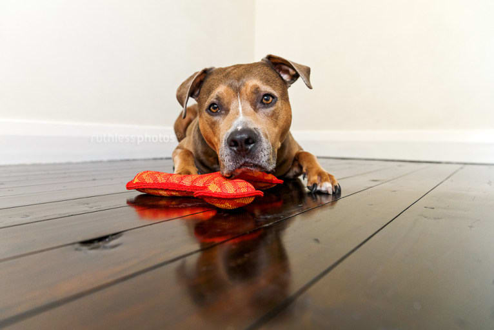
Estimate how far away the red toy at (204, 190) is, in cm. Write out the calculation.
Edge pixels: (126, 184), (281, 183)
Actual size ≈ 21.4 cm
Size in the image = √((281 − 126)² + (184 − 183)²) = 155 px
Focal length ≈ 340 px
Depth = focal length × actual size / size in the image = 340 × 21.4 / 155 = 46.9 cm
